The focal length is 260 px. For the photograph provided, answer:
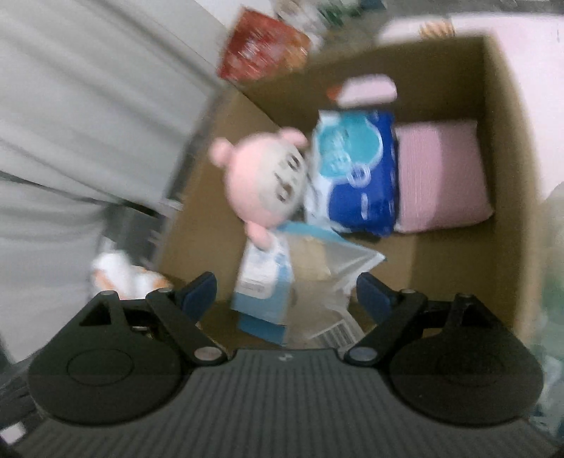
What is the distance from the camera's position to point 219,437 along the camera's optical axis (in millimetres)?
33

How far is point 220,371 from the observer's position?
0.168 ft

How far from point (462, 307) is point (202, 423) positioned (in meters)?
0.086

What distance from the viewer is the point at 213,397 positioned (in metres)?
0.043

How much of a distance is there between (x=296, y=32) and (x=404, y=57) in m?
1.332

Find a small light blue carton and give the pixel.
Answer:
(263,292)

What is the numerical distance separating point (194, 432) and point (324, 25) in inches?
61.29

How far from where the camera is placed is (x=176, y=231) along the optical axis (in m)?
0.287

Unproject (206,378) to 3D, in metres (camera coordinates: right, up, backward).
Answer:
(-0.017, -0.034, -0.048)

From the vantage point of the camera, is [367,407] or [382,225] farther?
[382,225]

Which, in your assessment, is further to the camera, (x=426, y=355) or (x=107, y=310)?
(x=107, y=310)

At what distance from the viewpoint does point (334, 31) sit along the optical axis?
104.5 centimetres

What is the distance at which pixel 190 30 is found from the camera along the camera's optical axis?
1.144 metres

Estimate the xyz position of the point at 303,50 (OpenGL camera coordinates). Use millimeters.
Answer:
(90, 897, -1133)

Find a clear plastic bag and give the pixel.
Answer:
[338,268]

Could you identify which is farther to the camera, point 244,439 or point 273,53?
point 273,53

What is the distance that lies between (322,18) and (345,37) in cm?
32.6

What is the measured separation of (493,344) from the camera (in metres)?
0.050

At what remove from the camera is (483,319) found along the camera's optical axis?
65 millimetres
